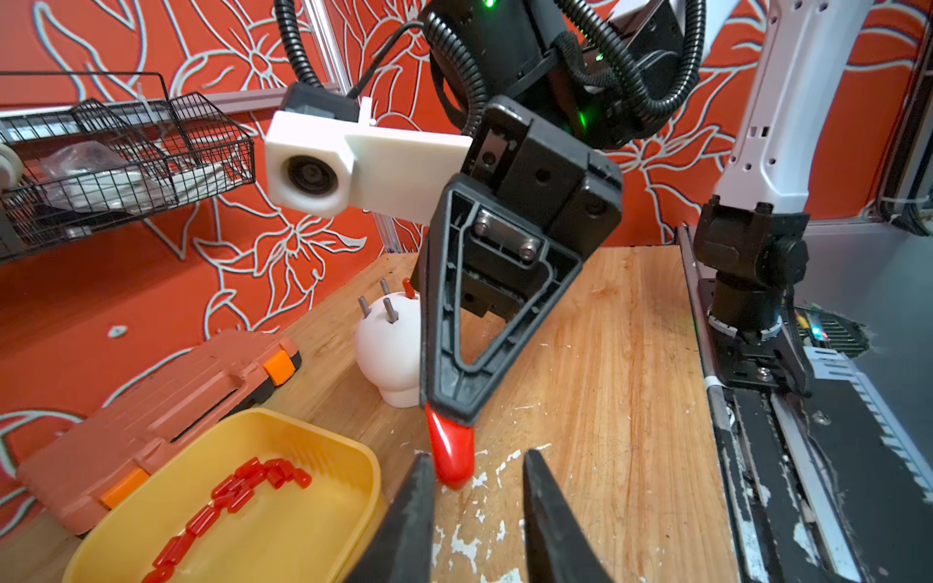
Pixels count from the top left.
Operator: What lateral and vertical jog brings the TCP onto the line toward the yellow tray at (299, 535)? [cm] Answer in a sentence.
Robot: Aiming the tool tip at the yellow tray without moving forward requires 16.1 centimetres left and 24.6 centimetres down.
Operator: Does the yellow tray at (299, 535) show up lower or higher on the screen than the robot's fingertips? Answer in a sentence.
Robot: The yellow tray at (299, 535) is lower in the camera image.
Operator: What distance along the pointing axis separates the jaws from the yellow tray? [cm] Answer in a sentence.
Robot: Only counting the approach direction, the yellow tray is forward of the fingertip plane by 10.9 centimetres.
